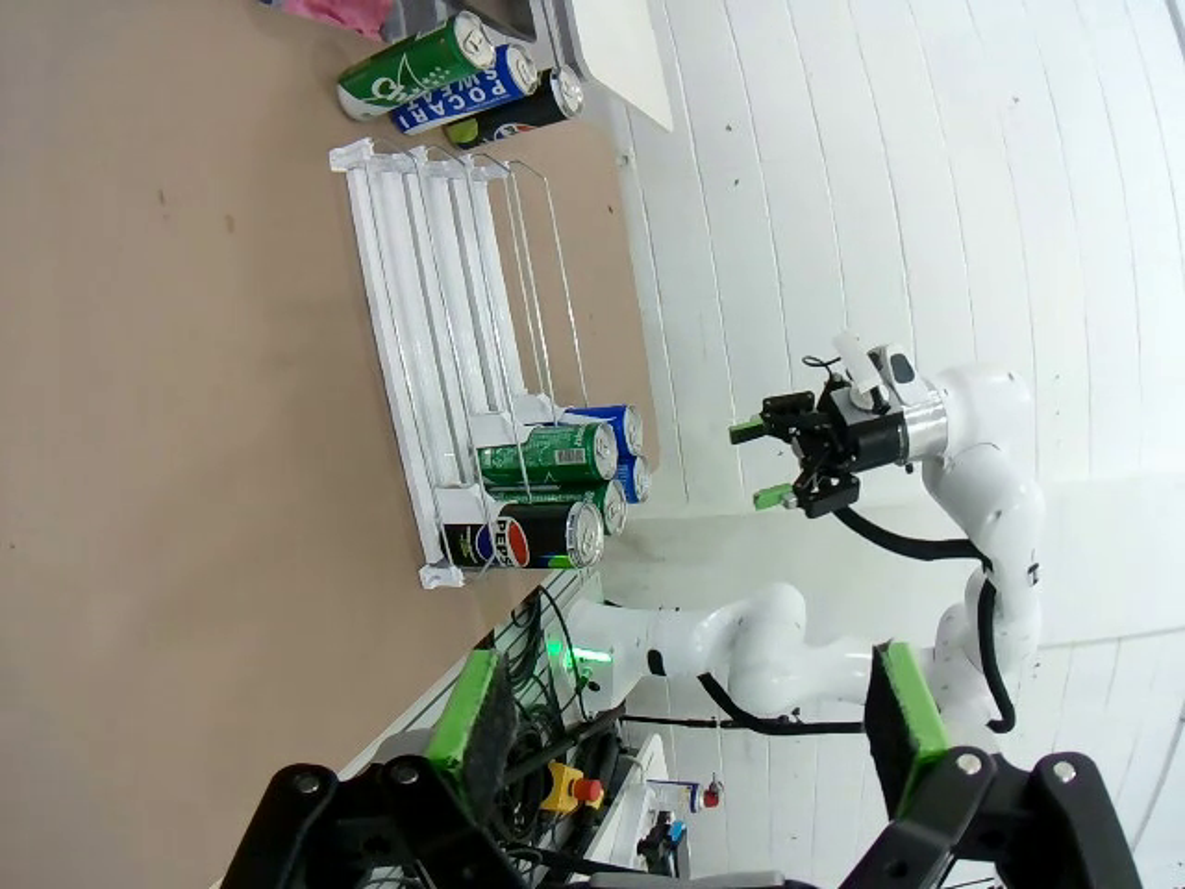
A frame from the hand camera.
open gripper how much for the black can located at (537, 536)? Around 5.2 cm.
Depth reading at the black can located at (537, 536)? Around 53.1 cm.
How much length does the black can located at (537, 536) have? Around 13.9 cm.
